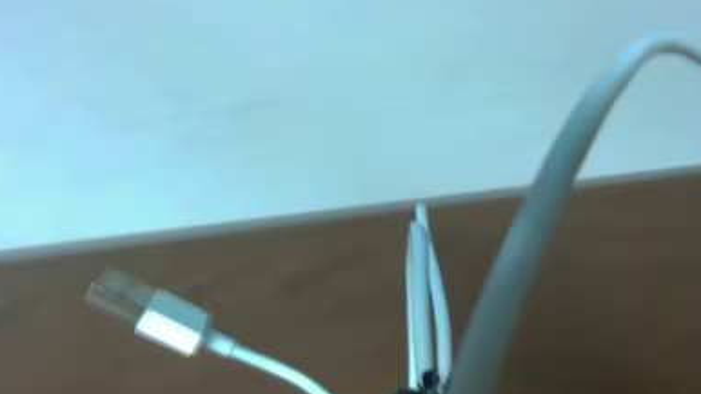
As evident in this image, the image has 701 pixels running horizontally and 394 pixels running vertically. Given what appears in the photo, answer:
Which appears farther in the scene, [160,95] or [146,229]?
[146,229]

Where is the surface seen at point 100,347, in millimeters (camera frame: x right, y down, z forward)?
(-233, 143, 576)

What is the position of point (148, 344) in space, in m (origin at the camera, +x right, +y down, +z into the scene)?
(-0.187, 0.138, 0.567)

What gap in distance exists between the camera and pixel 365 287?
0.567 meters

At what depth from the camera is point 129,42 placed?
56.9 centimetres

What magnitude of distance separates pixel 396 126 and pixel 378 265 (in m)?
0.144

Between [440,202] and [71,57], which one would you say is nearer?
[71,57]

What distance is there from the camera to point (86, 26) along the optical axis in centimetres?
56.2

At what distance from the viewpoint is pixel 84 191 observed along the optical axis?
0.674m

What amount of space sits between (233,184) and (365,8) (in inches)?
9.53

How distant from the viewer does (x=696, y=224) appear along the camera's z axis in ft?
1.787

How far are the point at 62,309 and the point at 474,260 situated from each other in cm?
42.0

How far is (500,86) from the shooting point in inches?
22.66

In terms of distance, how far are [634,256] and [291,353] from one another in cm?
33.0

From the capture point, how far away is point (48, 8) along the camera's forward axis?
0.556m

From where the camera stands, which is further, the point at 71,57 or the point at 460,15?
the point at 71,57

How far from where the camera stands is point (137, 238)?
2.280ft

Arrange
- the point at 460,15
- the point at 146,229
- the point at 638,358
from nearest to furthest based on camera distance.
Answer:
the point at 638,358
the point at 460,15
the point at 146,229

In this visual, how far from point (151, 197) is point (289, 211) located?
149 millimetres

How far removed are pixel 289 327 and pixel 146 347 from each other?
0.135 m

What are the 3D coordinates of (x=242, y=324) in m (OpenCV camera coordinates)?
(-0.100, 0.120, 0.564)

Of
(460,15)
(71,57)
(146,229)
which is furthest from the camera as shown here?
(146,229)

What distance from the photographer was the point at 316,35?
0.555 metres
